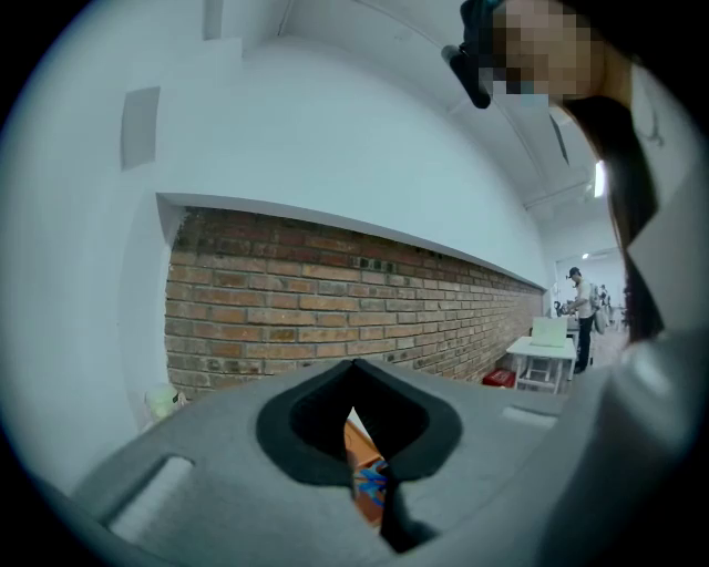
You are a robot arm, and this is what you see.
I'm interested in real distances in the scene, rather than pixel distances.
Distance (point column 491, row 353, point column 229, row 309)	73 in
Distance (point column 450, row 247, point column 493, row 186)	54 in
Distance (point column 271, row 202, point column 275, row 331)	16 in
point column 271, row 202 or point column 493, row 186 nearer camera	Point column 271, row 202
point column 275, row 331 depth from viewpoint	21 in
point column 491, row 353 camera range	46 in
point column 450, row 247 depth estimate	30 in
